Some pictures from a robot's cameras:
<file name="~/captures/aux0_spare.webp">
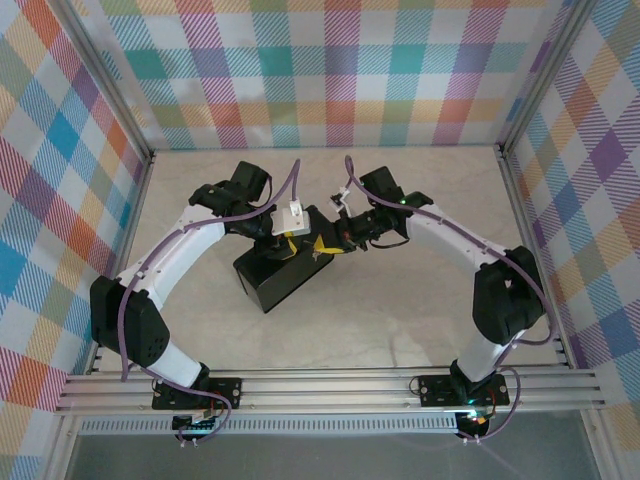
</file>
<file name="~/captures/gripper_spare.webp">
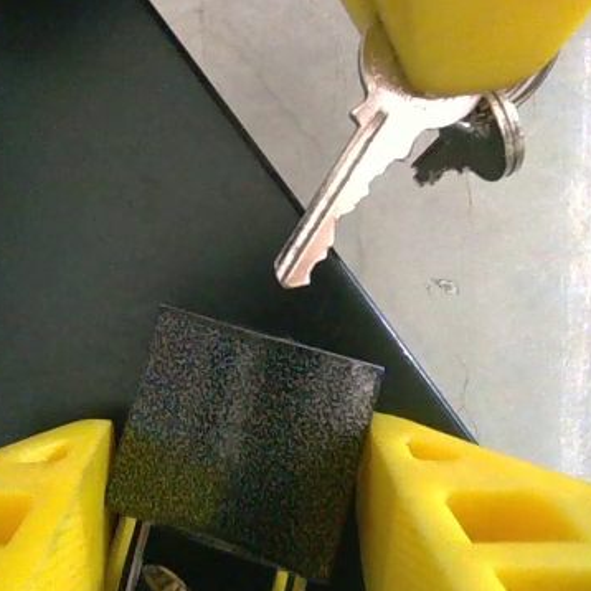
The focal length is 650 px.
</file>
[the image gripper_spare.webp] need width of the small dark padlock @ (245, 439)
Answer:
3 centimeters
